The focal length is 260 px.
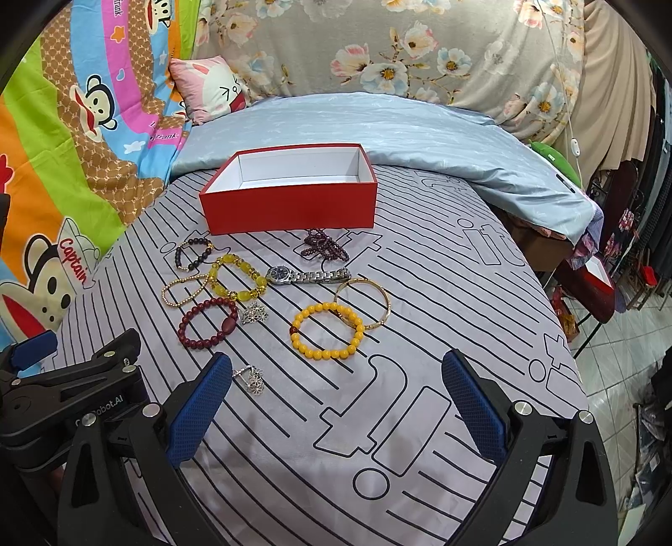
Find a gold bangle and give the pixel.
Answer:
(366, 303)

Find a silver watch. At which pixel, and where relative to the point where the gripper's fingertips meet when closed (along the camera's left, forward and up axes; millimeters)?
(309,275), offset (31, 145, 44)

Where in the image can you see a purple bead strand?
(324, 246)

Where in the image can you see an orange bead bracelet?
(328, 332)

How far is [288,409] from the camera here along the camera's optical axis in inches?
7.14

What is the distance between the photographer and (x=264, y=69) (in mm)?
887

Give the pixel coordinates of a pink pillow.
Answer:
(214, 88)

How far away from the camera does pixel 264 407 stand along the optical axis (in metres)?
0.18

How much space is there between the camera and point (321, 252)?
0.30m

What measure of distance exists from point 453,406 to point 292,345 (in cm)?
14.7

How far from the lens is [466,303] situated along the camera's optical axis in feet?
0.82

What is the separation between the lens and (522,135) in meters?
0.87

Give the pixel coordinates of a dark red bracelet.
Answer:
(208,324)

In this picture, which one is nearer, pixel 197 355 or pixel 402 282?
pixel 197 355

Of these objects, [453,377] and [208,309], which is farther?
[208,309]

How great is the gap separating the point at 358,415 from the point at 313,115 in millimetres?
876

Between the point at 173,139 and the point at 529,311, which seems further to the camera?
the point at 173,139

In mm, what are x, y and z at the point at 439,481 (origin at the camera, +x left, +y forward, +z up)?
(-74, 136, -143)

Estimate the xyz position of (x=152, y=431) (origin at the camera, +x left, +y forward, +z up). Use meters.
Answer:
(0.055, 0.053, -0.044)

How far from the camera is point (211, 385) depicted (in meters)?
0.09

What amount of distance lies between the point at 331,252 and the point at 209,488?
0.27 m

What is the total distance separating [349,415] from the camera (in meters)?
0.18

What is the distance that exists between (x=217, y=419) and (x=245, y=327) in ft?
0.30
